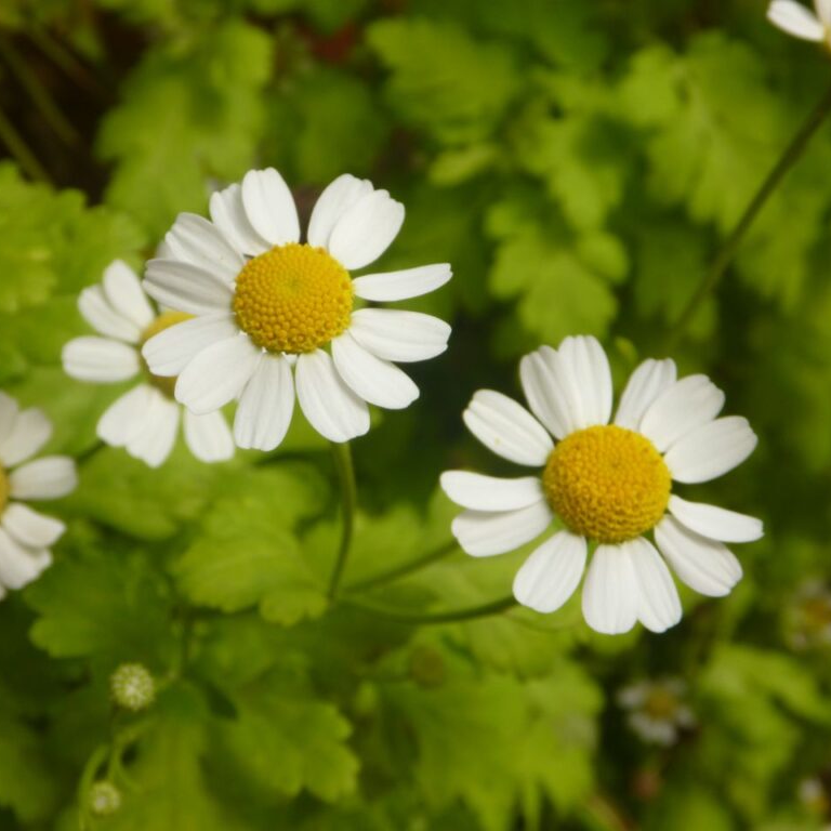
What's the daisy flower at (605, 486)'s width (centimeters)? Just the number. 2.0
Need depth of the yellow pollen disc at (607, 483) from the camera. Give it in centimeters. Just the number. 9.5
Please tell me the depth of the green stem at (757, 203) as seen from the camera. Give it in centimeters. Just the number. 11.4
